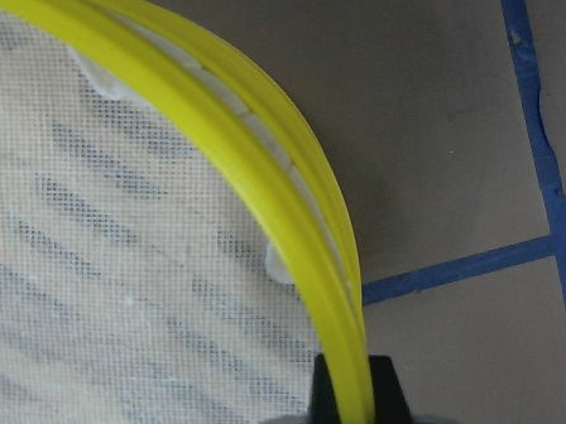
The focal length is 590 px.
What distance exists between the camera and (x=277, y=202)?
10.7 cm

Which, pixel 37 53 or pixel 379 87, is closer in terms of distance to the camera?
pixel 37 53

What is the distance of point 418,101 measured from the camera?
247 mm

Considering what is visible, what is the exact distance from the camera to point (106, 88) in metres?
0.139

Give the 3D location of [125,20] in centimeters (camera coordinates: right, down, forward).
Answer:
(-2.9, -3.5, 10.8)

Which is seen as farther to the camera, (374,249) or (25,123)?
(374,249)

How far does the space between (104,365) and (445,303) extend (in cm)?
15.8

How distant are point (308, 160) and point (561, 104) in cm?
14.5

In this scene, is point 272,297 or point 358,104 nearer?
point 272,297

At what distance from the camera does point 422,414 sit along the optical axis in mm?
280

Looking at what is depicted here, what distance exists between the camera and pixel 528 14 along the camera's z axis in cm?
23.8

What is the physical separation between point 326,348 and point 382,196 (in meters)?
0.147

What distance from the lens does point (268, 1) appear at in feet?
0.781

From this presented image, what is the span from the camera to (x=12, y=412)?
174 millimetres

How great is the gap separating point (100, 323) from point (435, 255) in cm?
15.3

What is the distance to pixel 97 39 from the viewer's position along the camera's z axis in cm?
10.1

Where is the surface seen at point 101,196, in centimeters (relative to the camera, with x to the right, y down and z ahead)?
(-4.7, -0.4, 15.4)

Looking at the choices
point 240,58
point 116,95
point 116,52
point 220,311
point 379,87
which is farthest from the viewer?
point 379,87

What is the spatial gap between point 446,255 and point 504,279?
0.096 feet

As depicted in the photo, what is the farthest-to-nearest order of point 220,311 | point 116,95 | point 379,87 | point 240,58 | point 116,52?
1. point 379,87
2. point 240,58
3. point 220,311
4. point 116,95
5. point 116,52

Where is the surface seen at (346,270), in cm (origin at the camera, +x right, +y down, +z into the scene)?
(1.6, 1.4, 14.4)

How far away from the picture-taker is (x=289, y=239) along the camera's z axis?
109 millimetres

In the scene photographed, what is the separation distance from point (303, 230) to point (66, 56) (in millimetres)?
74
